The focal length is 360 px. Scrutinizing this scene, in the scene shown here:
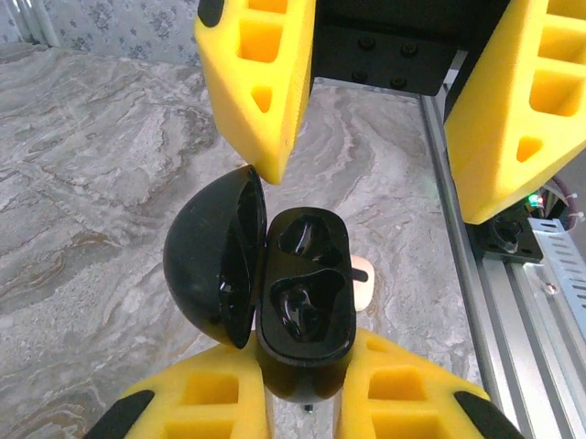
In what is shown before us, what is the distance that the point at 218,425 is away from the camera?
0.057 metres

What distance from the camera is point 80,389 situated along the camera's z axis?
0.248 metres

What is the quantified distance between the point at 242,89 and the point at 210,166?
0.355 metres

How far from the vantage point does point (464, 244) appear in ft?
1.246

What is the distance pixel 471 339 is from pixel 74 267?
0.350 meters

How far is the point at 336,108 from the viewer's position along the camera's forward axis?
0.557m

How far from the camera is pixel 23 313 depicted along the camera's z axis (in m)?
0.282

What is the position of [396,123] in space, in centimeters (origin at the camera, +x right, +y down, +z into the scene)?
(16.1, -14.7, 54.4)

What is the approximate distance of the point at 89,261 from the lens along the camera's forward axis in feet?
1.054

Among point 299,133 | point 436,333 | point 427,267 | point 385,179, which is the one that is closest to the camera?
point 436,333

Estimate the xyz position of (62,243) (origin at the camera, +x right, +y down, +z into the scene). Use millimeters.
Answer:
(-213, 23, 332)

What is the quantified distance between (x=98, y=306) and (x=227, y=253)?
0.905 feet

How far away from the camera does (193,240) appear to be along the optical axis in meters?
0.068

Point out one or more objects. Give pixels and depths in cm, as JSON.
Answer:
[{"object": "glossy black charging case", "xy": [307, 293], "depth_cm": 7.9}]

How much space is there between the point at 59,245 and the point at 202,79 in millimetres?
364

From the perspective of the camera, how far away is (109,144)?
1.446 ft

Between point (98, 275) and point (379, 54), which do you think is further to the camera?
point (98, 275)

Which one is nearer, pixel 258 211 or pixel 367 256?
pixel 258 211
